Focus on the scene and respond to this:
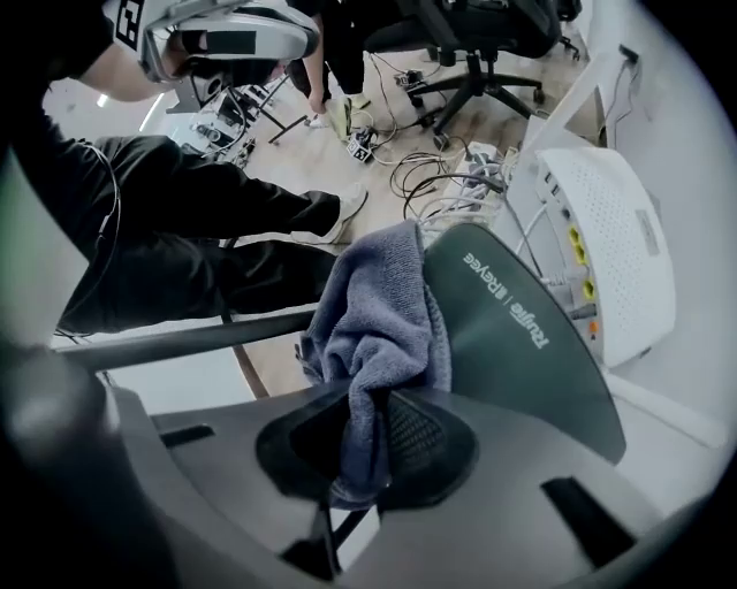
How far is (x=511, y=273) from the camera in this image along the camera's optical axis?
84 mm

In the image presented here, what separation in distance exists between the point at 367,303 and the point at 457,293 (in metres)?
0.05

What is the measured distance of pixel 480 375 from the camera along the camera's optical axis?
3.37 inches

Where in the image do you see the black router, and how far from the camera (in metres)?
(519, 335), 0.080 metres

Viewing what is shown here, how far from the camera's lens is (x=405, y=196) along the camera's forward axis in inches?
23.63

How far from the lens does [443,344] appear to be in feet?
0.33

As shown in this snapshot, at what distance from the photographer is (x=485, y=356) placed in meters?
0.09

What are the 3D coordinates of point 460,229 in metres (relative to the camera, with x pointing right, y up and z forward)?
(0.055, 0.041, 0.098)

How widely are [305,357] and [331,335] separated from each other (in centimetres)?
2.9

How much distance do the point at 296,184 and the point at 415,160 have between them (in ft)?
2.74

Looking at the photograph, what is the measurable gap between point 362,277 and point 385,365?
56 millimetres

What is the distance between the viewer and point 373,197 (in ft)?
2.20

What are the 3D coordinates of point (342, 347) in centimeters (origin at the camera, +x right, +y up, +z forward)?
(-1.9, -3.5, 10.9)

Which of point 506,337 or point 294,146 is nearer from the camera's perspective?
point 506,337

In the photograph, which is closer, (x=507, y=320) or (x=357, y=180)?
(x=507, y=320)

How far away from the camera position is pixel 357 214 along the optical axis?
699 millimetres

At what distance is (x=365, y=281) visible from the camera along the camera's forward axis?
0.363 feet

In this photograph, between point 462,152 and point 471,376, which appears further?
point 462,152

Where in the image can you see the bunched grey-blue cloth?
[375,311]
